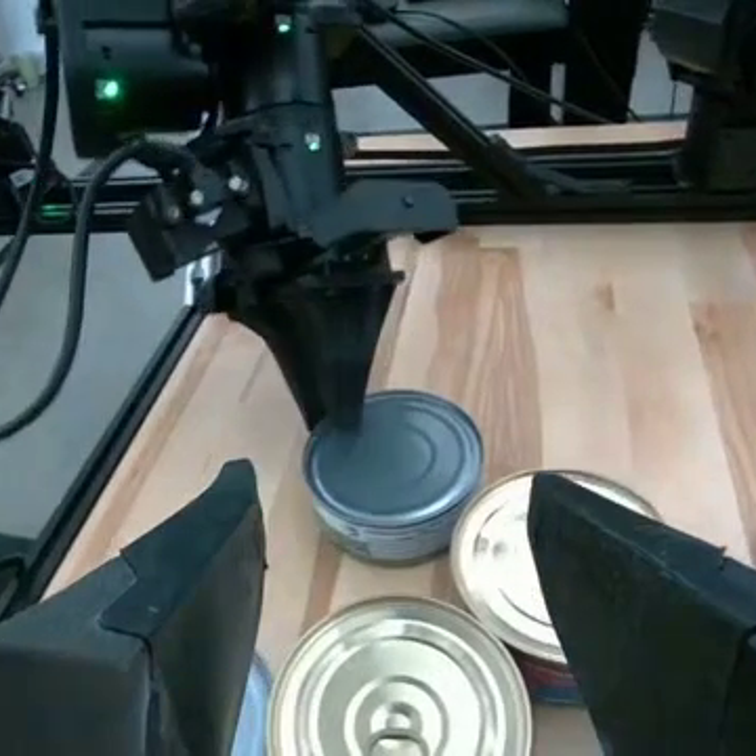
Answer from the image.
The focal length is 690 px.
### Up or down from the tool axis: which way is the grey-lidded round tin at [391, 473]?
Down

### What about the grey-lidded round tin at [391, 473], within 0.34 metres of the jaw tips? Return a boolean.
True

